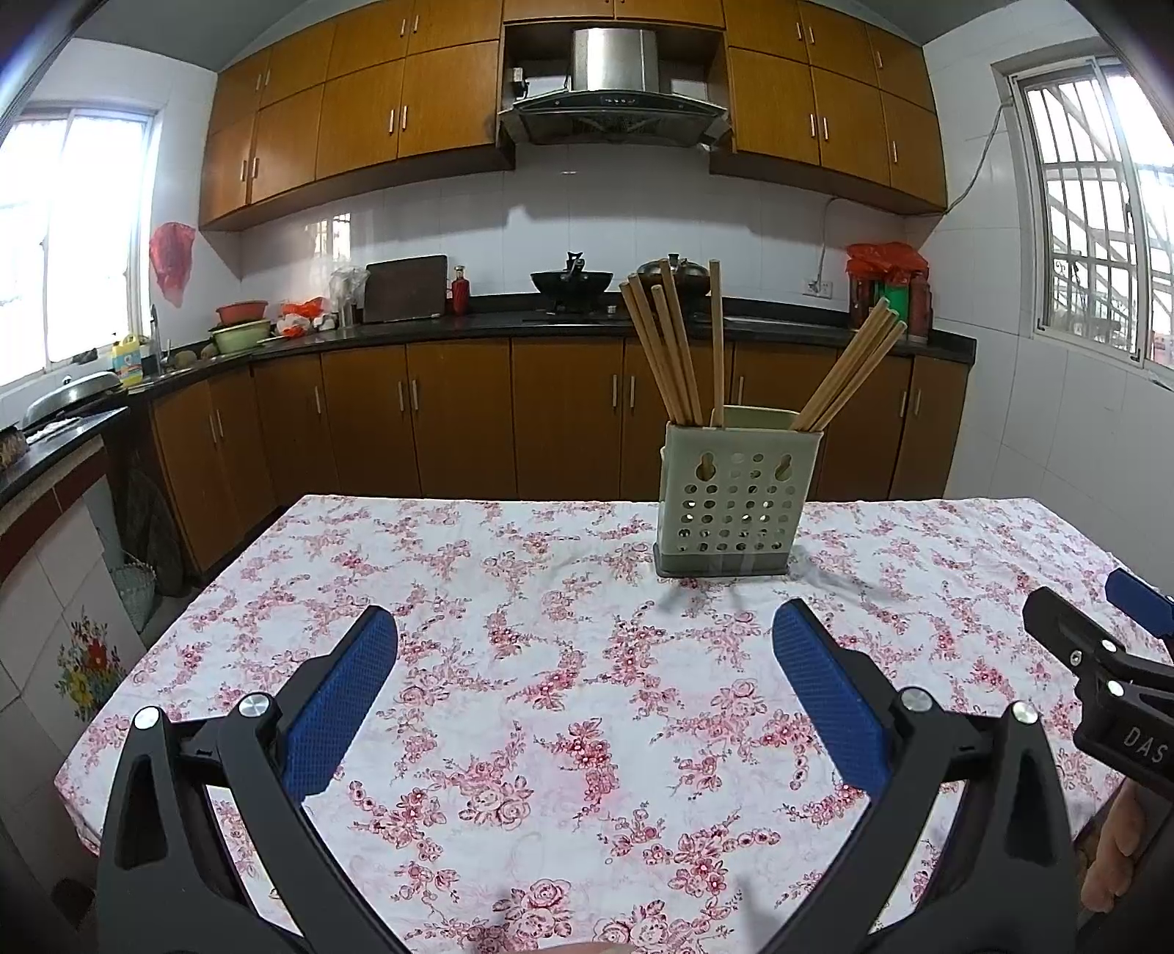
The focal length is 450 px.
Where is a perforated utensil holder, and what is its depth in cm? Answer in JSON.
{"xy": [735, 485], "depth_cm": 36.2}
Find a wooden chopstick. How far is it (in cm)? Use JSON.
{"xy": [874, 359], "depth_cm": 28.7}
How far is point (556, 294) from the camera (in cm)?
159.0
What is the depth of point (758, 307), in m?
1.91
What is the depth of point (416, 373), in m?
1.50
